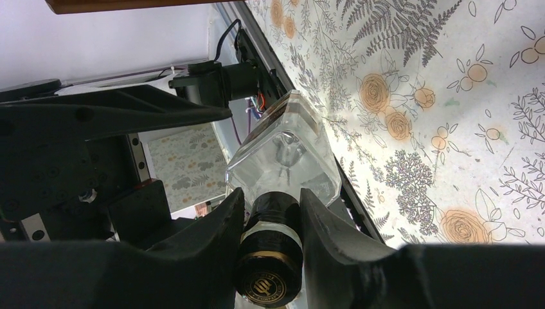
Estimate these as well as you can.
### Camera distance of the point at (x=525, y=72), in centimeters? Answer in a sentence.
The point at (x=525, y=72) has a depth from the camera of 16.5 centimeters.

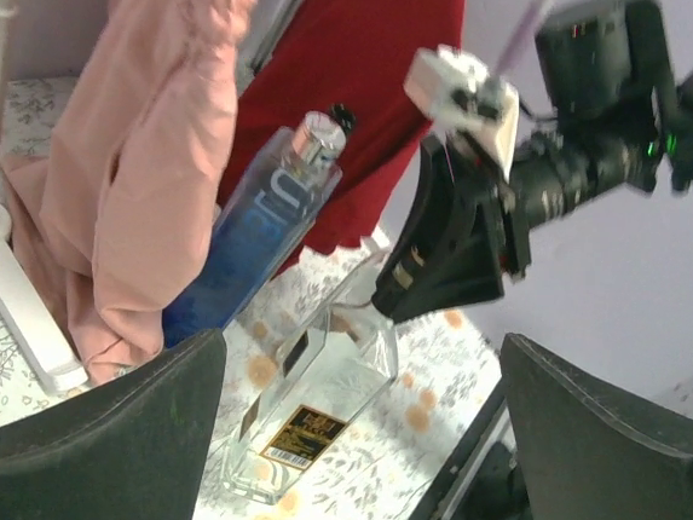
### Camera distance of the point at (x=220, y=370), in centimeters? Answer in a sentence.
The point at (x=220, y=370) has a depth from the camera of 14.9 centimeters.

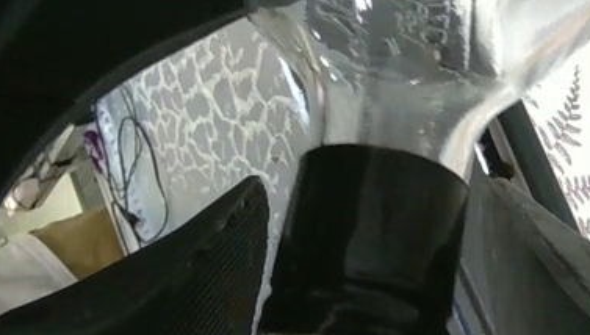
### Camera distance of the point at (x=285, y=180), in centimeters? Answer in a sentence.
The point at (x=285, y=180) has a depth from the camera of 47.5 centimeters.

